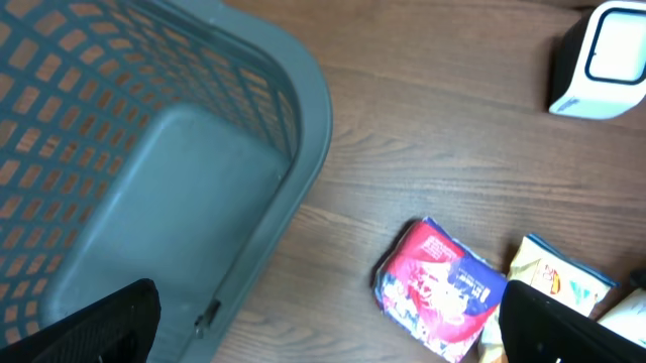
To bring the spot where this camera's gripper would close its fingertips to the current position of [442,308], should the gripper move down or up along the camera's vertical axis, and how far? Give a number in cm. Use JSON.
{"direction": "down", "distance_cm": 11.3}

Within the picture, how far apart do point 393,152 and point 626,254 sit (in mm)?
338

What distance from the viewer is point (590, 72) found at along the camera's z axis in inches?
15.82

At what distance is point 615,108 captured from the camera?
0.423 m

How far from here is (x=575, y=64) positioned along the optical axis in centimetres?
40.7

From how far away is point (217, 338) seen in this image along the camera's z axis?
0.183m

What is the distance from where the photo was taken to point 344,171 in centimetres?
47.0

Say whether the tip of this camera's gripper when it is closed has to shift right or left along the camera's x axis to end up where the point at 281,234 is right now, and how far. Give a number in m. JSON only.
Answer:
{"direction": "left", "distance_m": 0.023}

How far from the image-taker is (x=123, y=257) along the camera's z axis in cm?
44.6

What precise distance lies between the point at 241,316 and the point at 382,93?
0.375 metres

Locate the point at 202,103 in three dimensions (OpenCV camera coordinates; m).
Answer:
(-0.158, -0.103, 0.426)

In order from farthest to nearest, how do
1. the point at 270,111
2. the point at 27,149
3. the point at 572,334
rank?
1. the point at 27,149
2. the point at 270,111
3. the point at 572,334

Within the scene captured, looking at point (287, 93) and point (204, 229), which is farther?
point (204, 229)

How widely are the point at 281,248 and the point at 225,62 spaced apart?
0.931 ft

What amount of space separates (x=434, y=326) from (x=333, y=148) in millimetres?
263

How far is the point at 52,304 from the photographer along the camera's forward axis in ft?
1.423

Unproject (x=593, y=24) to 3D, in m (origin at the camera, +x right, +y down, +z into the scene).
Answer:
(0.325, -0.191, 0.393)

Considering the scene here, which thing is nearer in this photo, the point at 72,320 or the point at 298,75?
the point at 72,320

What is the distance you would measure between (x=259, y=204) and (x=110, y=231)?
0.690 feet

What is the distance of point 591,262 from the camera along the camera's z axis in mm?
436

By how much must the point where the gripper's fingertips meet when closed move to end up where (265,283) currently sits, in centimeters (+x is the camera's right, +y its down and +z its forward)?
(-8.0, 10.8, 36.1)

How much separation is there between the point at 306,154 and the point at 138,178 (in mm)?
365

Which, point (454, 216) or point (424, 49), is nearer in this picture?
point (454, 216)

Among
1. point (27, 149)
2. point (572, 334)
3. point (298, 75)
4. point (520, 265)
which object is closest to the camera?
point (572, 334)

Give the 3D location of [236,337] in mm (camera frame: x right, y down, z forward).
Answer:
(-120, 213, 449)

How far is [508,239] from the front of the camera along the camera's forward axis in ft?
1.463

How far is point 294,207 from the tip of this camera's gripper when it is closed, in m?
0.094
